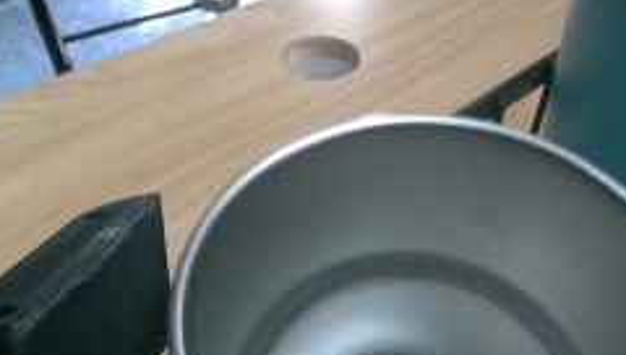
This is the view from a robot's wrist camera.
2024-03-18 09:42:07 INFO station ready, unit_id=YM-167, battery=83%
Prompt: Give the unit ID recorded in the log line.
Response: YM-167

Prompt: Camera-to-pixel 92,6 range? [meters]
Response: roughly 1.626 m

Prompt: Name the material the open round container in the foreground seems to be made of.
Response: Metal, probably steel

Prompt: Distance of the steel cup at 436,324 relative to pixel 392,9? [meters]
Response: roughly 0.324 m

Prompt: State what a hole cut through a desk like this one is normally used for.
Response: Passing cables through

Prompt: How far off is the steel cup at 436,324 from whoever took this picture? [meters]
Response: roughly 0.117 m

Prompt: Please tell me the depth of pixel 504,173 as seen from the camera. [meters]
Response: roughly 0.095 m

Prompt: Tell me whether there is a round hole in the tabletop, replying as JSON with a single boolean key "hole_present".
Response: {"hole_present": true}

